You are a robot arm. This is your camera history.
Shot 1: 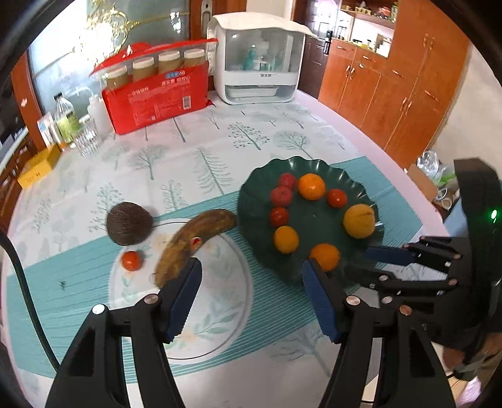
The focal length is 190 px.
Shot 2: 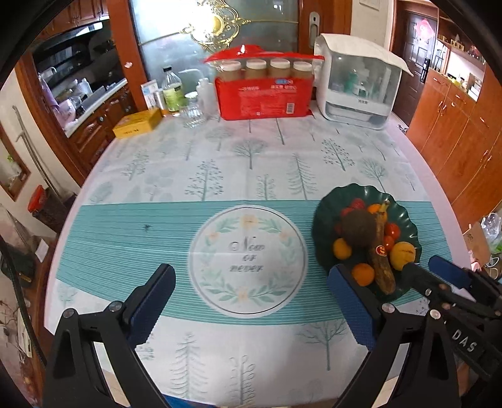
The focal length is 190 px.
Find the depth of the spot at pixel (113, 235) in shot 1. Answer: 20.8 centimeters
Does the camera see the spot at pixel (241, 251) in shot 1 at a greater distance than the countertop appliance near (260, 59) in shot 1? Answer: no
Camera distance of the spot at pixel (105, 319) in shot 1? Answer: 5.4 centimeters
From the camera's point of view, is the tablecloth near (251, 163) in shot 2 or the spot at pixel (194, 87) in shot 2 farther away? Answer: the spot at pixel (194, 87) in shot 2
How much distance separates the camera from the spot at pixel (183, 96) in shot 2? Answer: 57.5 centimeters
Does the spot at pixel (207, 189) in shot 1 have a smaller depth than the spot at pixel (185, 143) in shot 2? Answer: yes
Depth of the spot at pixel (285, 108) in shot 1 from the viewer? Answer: 53.0 centimeters
